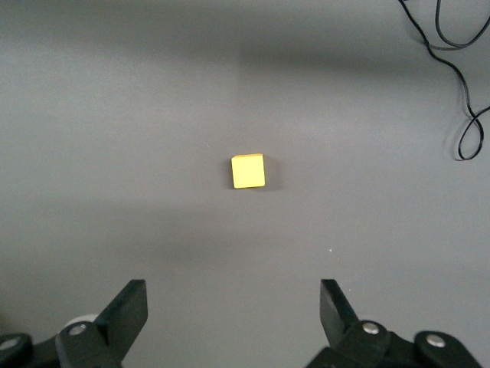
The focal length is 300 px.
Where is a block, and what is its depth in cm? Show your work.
Position in the image: (247, 166)
Endpoints: (246, 154), (249, 187)
Apparent size = √((249 - 246)² + (187 - 154)²) = 33 px
Actual size ≈ 5.3 cm
Depth = focal length × actual size / apparent size = 300 × 5.3 / 33 = 48.2 cm
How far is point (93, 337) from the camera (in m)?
0.101
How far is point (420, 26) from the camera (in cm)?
47.8
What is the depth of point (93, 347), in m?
0.093
